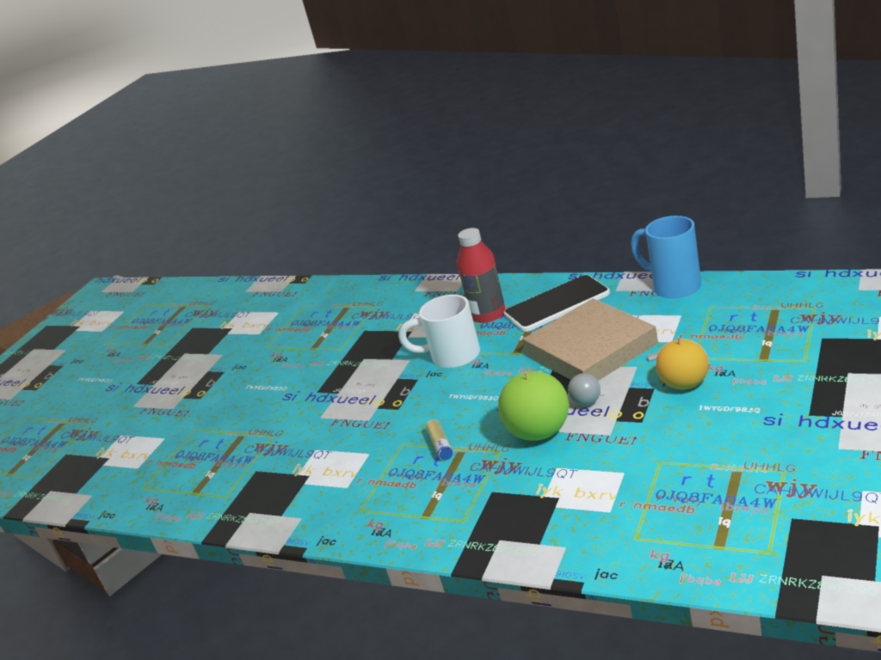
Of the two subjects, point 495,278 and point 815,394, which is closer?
point 815,394

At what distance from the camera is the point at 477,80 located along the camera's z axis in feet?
17.473

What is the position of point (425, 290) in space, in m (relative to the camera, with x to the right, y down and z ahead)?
(-0.024, -0.063, 1.630)

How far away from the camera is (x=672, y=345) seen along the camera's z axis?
4.078ft

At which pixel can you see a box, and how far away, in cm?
(590, 340), 134.6 cm

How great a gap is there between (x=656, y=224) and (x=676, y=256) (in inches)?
2.56

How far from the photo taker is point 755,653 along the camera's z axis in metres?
1.973

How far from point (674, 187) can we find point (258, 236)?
167.6 cm

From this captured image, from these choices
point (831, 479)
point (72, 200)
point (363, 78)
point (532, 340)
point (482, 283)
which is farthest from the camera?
point (363, 78)

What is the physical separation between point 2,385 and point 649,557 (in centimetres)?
113.7

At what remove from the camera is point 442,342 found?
1402mm

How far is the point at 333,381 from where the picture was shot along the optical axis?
1461 millimetres

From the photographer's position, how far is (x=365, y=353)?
150.7cm

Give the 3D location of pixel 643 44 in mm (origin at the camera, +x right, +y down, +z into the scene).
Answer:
(985, -1384, 5020)

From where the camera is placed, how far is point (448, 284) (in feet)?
5.338

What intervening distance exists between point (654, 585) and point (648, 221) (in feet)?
8.823

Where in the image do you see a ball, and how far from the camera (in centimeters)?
(584, 389), 125.2 centimeters

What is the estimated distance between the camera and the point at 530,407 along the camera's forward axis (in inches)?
47.04
